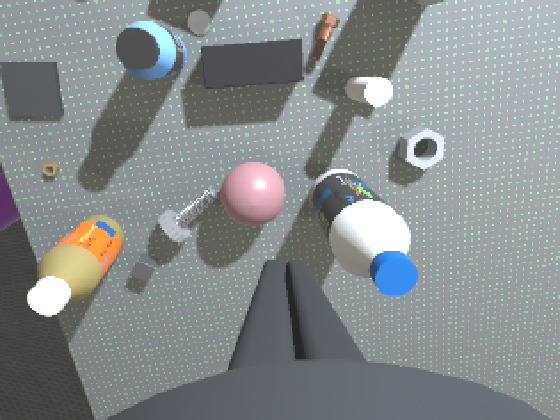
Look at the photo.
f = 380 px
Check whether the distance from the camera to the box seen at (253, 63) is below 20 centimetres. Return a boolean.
False
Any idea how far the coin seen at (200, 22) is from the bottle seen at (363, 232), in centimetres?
Approx. 25.1 centimetres.
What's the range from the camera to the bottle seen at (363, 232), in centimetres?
Approx. 29.5 centimetres.
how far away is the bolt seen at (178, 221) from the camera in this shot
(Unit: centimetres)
Approx. 39.9 centimetres.
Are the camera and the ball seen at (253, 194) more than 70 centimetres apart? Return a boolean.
False
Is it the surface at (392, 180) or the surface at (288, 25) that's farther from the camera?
The surface at (392, 180).
